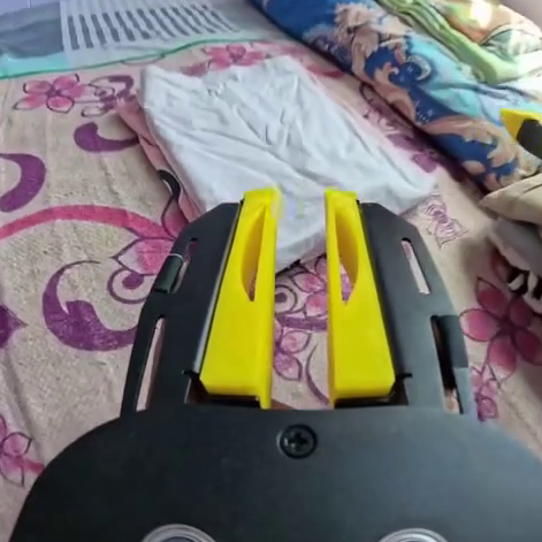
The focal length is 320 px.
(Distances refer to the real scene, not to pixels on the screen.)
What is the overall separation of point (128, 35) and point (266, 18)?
0.541 meters

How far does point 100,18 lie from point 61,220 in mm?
954

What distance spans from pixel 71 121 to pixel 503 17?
4.282 feet

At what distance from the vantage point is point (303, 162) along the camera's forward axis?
58.5 cm

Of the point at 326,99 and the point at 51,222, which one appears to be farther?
the point at 326,99

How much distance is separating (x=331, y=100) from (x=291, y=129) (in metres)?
0.180

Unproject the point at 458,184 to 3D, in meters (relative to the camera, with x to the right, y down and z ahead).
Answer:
(0.423, -0.180, 0.636)

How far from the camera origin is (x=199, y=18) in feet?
3.107

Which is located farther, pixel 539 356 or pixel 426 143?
pixel 426 143

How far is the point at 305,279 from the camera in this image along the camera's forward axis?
488mm

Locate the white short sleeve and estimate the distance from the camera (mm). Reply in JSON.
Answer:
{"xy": [274, 136], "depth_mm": 618}

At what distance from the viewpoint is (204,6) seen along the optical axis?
39.79 inches

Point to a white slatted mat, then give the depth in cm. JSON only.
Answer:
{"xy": [142, 21], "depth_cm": 89.6}

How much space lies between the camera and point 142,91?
0.668 meters

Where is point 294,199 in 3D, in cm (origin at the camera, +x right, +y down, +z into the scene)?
(3.8, -11.8, 53.1)

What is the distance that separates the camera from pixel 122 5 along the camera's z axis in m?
0.950

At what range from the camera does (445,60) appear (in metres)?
0.646

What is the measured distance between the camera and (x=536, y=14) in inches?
28.51
